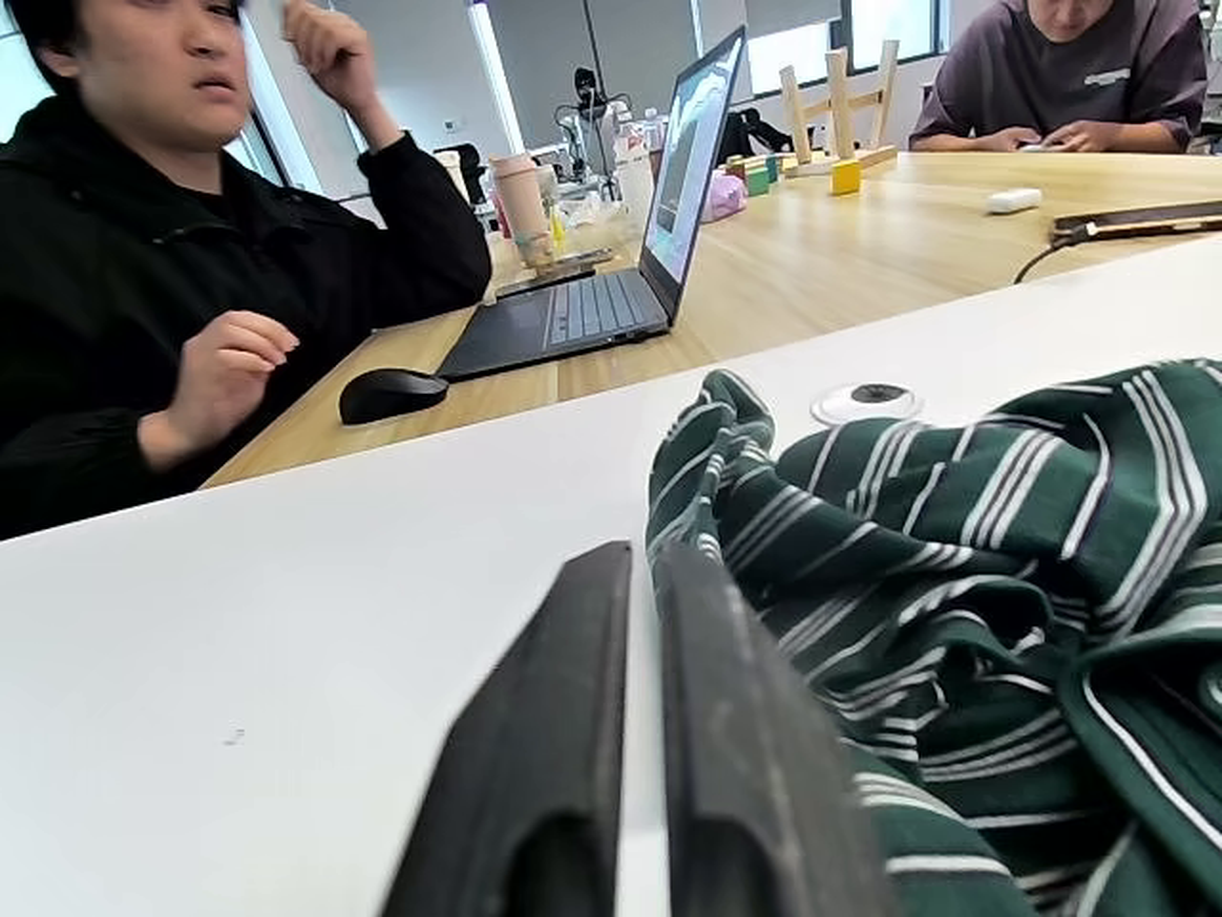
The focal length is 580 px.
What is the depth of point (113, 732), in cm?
21.7
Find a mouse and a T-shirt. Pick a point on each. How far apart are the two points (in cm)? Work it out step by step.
Mouse: at (384, 392), depth ≈ 47.7 cm
T-shirt: at (1135, 71), depth ≈ 100.9 cm
Gap across the image ≈ 130.4 cm
Depth gap = 100.9 - 47.7 = 53.2 cm
Straight-line distance = √(gap across the image² + depth gap²) = √(130.4² + 53.2²) = 140.8 cm
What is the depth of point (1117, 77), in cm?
102.2
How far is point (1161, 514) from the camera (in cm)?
14.0
